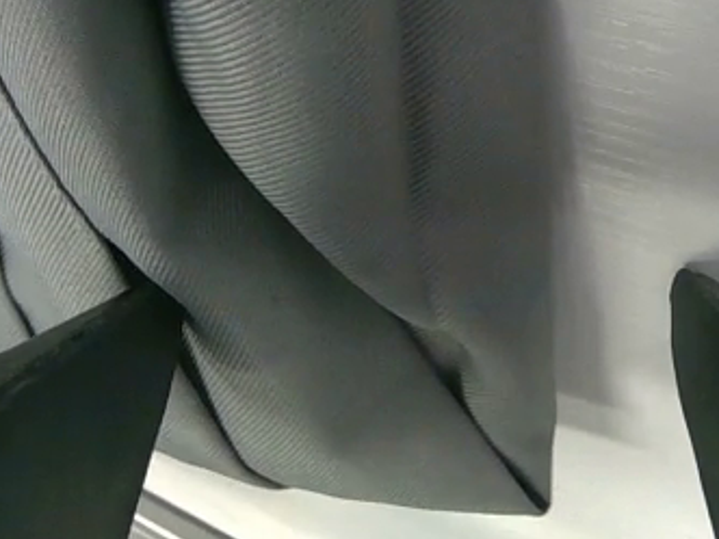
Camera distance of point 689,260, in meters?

Approximately 0.147 meters.

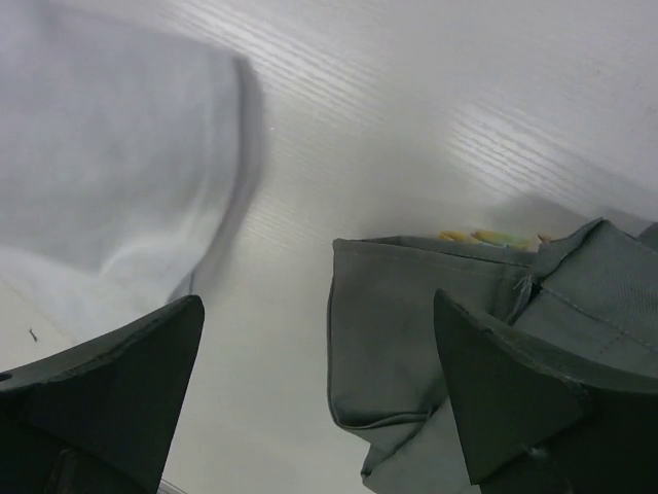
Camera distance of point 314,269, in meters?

Approximately 0.274 meters.

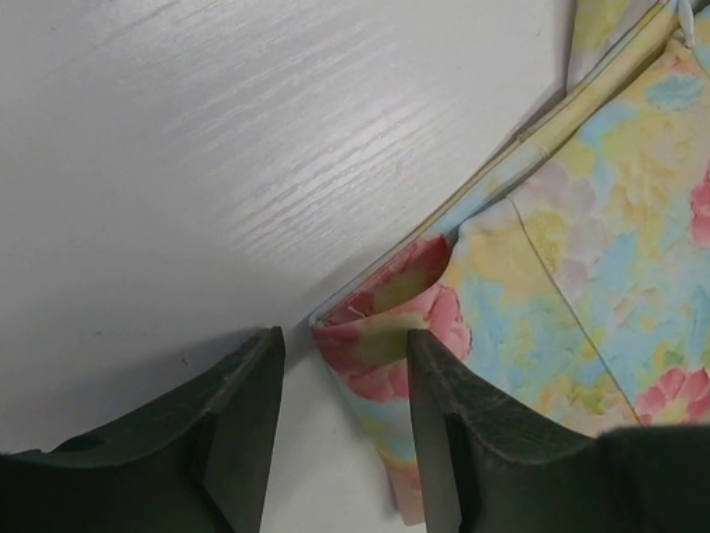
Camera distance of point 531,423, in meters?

Approximately 0.081 meters.

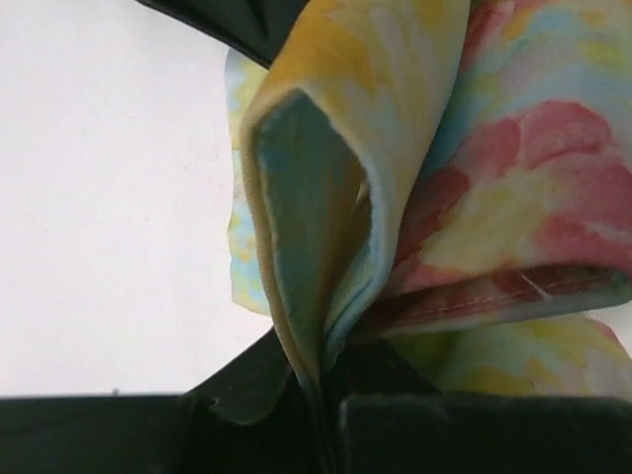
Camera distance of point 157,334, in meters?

Approximately 0.385 meters.

